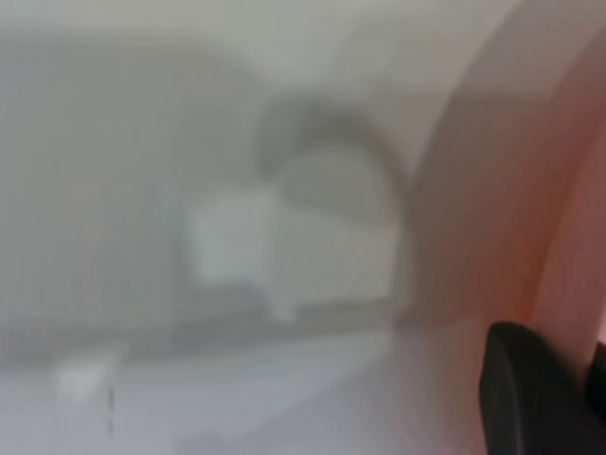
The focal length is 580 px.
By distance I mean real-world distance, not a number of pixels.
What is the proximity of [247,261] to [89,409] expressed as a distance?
0.137 feet

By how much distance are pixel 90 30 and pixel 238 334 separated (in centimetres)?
6.5

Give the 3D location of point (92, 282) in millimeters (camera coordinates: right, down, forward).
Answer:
(-41, 9, 110)

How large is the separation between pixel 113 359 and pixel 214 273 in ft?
0.084

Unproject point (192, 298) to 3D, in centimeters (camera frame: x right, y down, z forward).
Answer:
(-2.4, 1.3, 11.9)

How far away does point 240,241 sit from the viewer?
0.121m

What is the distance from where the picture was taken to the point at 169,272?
0.381 feet

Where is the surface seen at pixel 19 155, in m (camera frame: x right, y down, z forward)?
(-0.050, -0.014, 0.102)

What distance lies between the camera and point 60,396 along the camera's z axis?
0.110m

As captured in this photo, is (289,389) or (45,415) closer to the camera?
(45,415)

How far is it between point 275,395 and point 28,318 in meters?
0.053

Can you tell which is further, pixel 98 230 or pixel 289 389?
pixel 289 389

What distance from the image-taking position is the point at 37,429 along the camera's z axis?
0.357ft

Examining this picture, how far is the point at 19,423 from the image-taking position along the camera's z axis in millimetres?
107

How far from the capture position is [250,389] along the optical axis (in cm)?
12.7

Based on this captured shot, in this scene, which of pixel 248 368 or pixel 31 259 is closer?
pixel 31 259

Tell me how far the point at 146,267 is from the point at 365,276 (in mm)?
50

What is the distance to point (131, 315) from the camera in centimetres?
11.4

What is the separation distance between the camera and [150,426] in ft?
0.387

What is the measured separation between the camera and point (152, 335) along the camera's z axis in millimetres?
116
